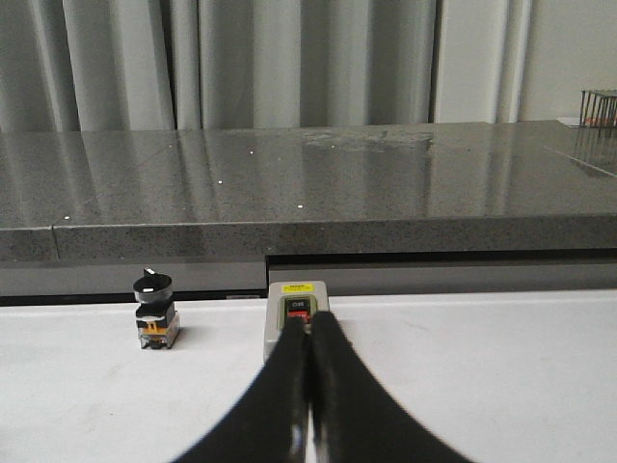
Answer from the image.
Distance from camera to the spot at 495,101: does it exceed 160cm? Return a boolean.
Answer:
false
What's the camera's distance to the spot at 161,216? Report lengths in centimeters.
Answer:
roughly 53.0cm
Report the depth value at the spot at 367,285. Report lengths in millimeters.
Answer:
roughly 549mm
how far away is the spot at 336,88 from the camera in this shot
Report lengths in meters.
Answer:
roughly 1.101m
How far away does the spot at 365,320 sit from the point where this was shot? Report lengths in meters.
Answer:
roughly 0.496m
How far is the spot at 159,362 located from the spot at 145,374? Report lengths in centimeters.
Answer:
roughly 2.0cm
